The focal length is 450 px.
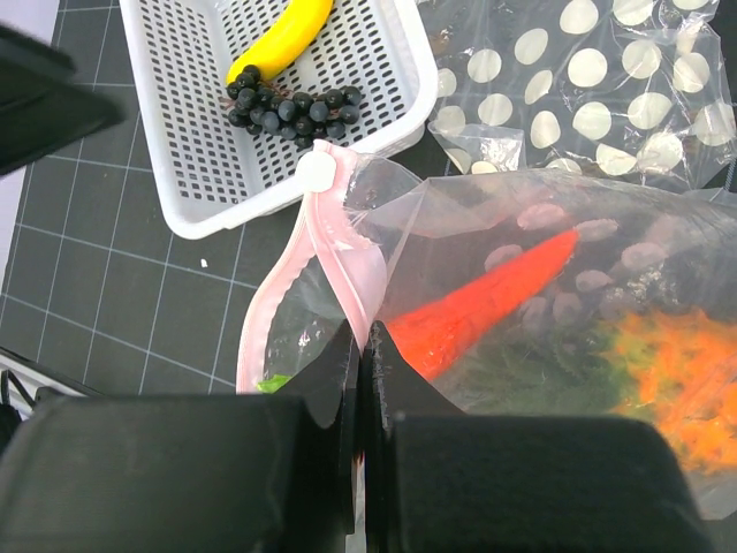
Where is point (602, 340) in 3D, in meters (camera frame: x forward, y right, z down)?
(0.293, 0.152, 0.042)

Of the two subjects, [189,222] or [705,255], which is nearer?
[705,255]

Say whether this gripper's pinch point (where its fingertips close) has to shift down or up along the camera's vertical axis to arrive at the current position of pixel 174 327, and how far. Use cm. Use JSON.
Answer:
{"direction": "down", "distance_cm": 4.2}

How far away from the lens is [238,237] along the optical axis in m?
0.495

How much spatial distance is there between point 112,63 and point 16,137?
1.653 ft

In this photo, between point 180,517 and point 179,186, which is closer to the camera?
point 180,517

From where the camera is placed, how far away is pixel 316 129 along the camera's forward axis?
435mm

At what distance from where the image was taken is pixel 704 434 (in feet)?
0.889

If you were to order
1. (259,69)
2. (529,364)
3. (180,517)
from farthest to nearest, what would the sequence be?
(259,69), (529,364), (180,517)

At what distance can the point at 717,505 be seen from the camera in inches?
11.16

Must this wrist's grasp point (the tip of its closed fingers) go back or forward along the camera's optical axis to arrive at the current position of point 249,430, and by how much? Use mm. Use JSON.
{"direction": "back", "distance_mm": 117}

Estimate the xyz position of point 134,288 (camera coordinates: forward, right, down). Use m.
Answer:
(0.556, -0.293, 0.016)

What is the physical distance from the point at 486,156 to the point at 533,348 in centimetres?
17.3

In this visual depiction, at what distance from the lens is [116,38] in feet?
1.985

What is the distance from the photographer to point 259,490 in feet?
0.100

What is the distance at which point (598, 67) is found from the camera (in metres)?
0.350

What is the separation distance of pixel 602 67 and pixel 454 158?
5.19 inches

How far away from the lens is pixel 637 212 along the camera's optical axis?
1.033 ft

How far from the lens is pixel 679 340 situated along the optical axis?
11.11 inches

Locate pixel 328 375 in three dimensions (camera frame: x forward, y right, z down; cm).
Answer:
(9.4, -0.9, 2.1)

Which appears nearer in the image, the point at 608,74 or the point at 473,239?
the point at 473,239

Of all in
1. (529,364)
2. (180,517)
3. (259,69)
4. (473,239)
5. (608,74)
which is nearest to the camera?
(180,517)

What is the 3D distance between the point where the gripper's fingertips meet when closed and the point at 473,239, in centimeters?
14.2

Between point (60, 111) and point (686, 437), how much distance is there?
38.5 centimetres

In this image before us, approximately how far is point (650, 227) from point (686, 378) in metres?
0.103

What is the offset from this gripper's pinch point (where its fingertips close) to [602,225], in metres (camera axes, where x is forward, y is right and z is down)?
(0.161, 0.164, -0.053)

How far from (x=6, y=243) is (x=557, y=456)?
854 mm
